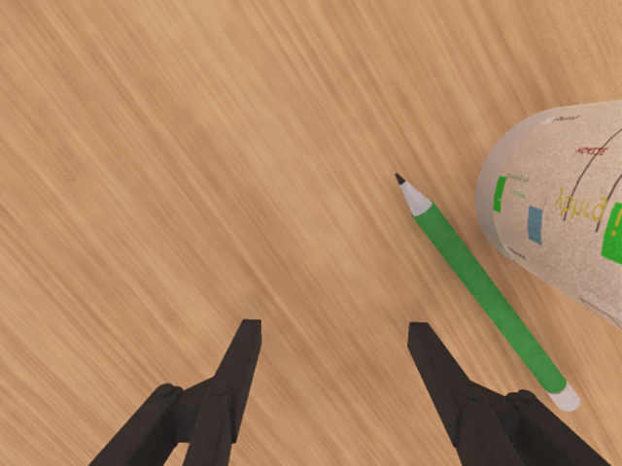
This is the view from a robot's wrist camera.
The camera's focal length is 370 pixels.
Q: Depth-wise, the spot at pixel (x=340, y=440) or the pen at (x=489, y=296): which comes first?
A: The pen at (x=489, y=296).
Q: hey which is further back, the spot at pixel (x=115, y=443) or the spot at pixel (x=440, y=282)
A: The spot at pixel (x=440, y=282).
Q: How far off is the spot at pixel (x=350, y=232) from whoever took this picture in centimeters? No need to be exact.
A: Approx. 15 cm.
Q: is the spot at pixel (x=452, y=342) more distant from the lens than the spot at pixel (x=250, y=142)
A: Yes.
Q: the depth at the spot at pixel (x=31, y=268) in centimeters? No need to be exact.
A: Approx. 15 cm.
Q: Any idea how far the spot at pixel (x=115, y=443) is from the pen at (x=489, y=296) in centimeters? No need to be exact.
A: Approx. 13 cm.
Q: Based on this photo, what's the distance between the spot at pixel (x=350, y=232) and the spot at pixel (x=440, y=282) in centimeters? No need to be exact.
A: Approx. 4 cm.
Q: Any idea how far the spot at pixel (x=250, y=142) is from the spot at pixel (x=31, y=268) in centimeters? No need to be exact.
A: Approx. 11 cm.
